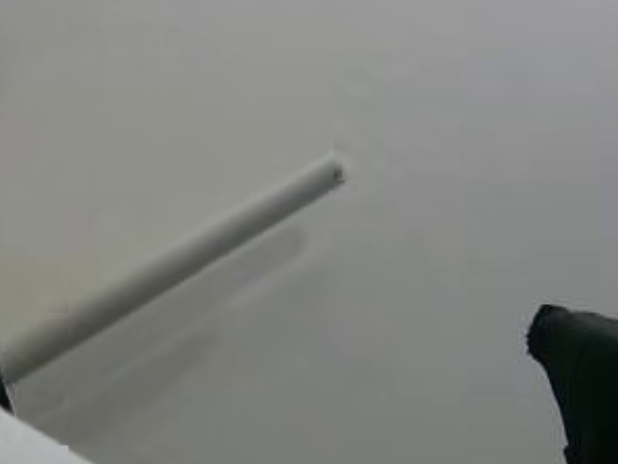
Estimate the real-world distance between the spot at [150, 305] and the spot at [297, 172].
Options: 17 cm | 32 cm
17 cm

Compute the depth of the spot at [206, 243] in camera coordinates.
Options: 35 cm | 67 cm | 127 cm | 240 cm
67 cm

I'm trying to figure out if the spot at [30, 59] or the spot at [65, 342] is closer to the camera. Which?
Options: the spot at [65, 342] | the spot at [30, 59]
the spot at [65, 342]

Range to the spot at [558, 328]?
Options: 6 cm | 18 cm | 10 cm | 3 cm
10 cm

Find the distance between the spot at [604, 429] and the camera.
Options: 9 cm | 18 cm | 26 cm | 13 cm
9 cm

